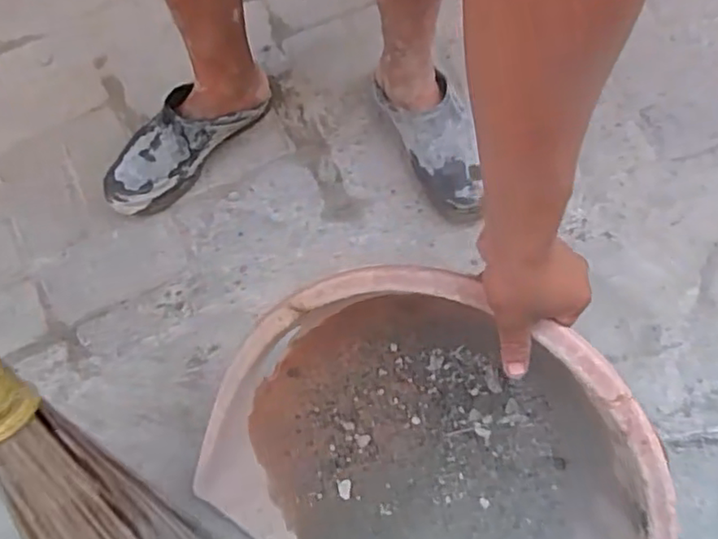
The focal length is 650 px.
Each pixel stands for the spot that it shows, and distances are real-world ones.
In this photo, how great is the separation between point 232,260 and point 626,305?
1.703 feet

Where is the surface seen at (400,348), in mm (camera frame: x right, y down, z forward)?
(44, 87, 707)

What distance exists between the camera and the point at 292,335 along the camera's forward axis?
0.66m

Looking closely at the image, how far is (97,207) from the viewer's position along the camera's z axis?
94.7 centimetres

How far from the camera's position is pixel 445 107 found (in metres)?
0.89

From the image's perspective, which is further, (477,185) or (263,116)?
(263,116)

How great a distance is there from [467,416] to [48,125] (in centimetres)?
76.8

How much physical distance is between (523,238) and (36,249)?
29.87 inches

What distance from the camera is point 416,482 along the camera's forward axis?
27.81 inches

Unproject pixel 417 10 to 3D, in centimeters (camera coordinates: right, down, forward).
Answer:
(6.8, -30.5, 77.9)

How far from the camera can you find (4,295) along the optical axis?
2.988 ft

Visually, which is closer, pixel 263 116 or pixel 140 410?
pixel 140 410

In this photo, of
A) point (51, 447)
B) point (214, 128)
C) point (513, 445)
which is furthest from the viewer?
point (214, 128)

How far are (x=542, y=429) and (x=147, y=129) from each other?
0.66 metres

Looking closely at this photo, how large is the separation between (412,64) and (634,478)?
1.814 feet

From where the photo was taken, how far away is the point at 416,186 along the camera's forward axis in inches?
36.33

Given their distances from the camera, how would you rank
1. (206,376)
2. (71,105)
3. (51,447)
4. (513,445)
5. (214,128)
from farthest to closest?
1. (71,105)
2. (214,128)
3. (206,376)
4. (513,445)
5. (51,447)

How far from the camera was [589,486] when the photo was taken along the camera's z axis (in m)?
0.64

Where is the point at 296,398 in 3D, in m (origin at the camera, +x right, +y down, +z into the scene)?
(-0.070, 0.144, 0.714)

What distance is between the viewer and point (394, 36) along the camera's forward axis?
2.706 feet

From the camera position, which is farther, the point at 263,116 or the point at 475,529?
the point at 263,116

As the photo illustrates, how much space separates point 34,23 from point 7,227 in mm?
363

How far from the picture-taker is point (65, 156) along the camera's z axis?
3.202ft
